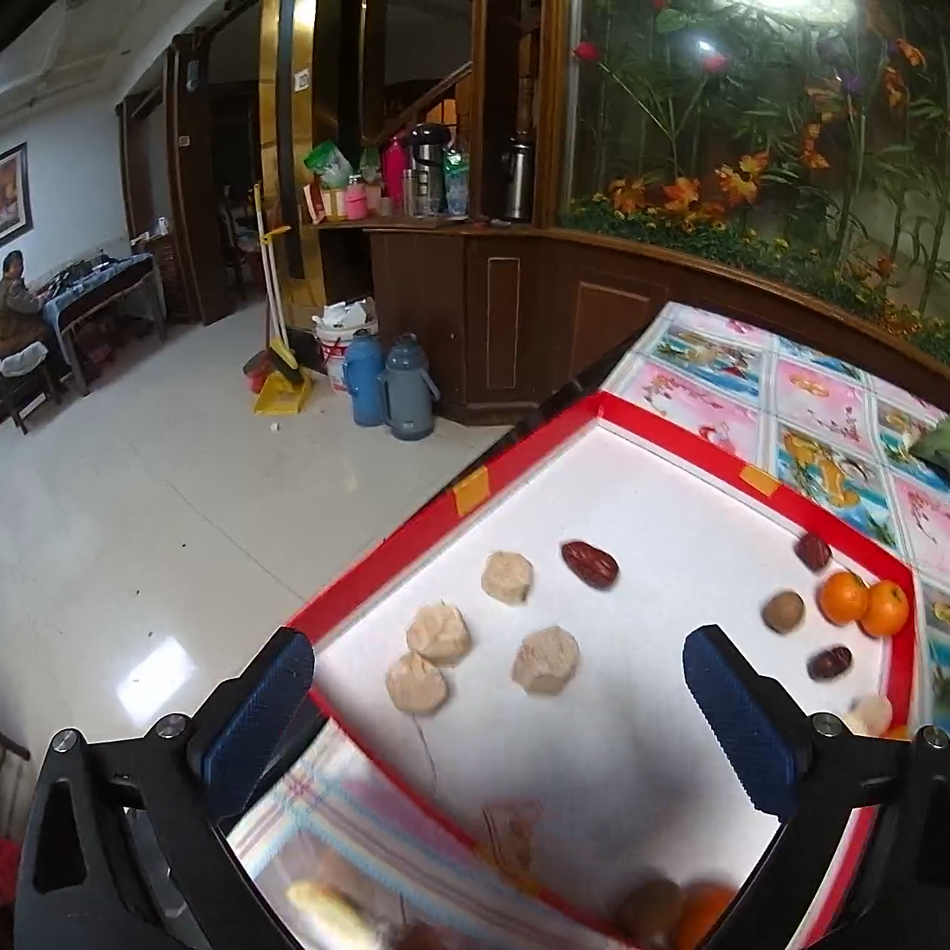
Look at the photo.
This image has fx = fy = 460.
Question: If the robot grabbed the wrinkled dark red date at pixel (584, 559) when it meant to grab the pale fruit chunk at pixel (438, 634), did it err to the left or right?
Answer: right

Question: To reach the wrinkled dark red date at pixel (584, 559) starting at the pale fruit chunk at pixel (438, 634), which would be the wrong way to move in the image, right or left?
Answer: left

